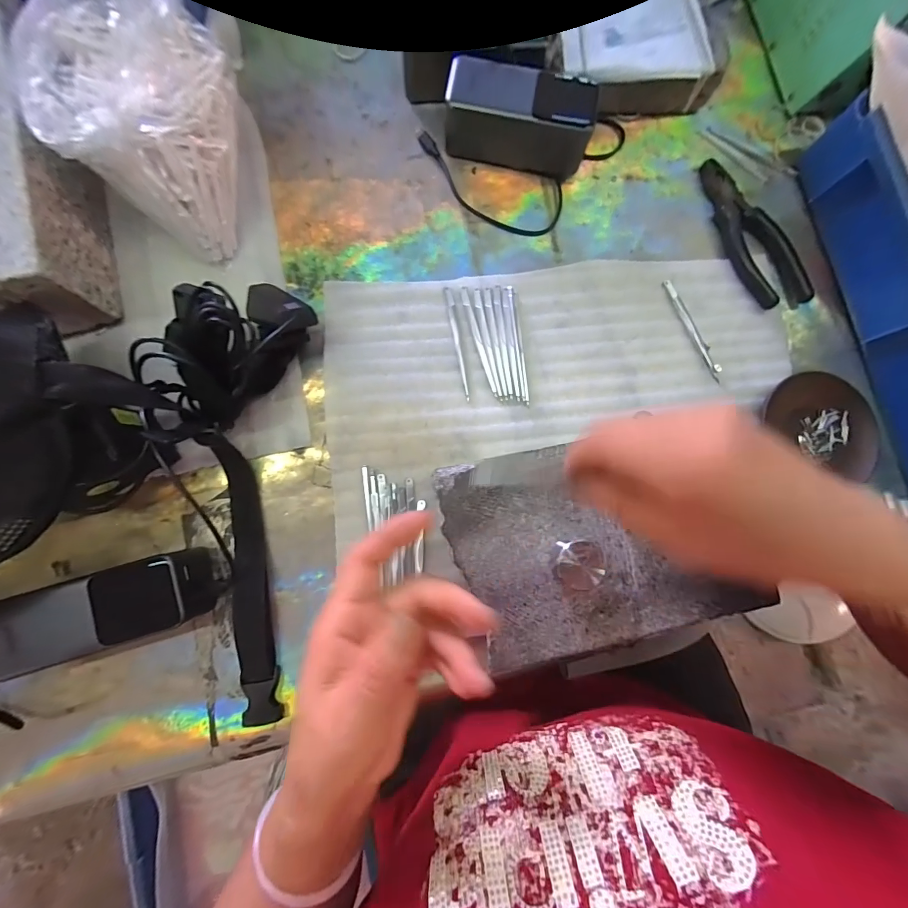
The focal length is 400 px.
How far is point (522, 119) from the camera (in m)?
0.334
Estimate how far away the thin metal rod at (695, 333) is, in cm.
37.4
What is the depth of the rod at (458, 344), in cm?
36.0
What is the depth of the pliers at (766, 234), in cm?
38.3
